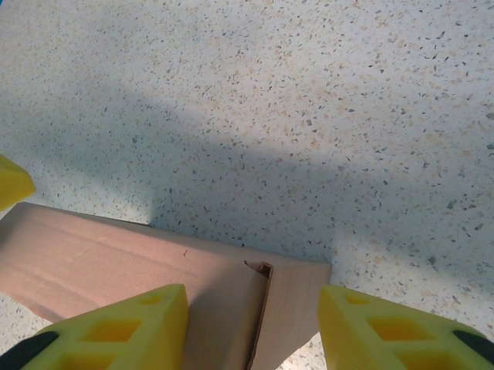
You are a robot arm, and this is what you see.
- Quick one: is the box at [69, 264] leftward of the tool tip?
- yes
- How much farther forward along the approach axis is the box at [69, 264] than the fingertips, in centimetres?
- Looks like 3.4 centimetres.
